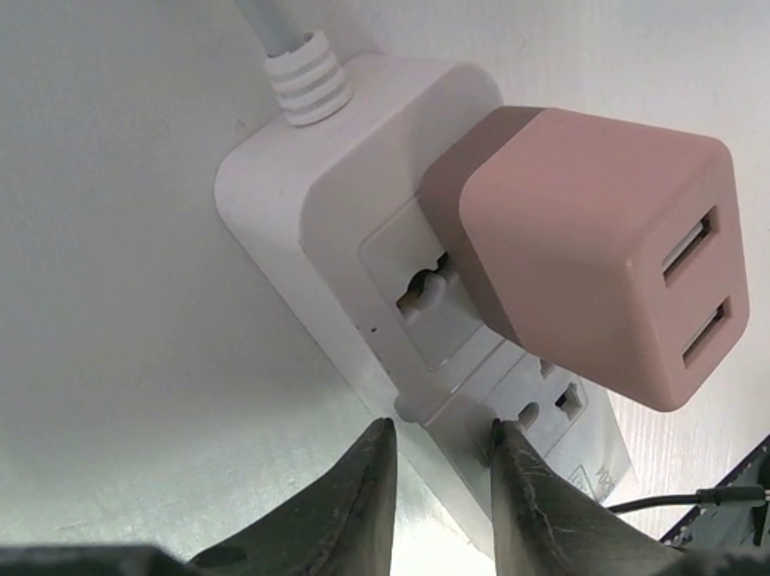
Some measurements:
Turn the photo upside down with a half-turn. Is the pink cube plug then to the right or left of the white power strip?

Left

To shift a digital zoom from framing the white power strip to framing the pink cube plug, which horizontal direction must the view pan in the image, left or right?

Right

